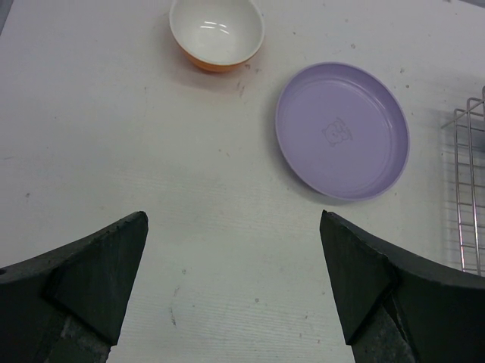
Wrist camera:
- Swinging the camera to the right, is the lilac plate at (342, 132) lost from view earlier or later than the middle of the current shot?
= later
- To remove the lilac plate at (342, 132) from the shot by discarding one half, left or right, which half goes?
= right
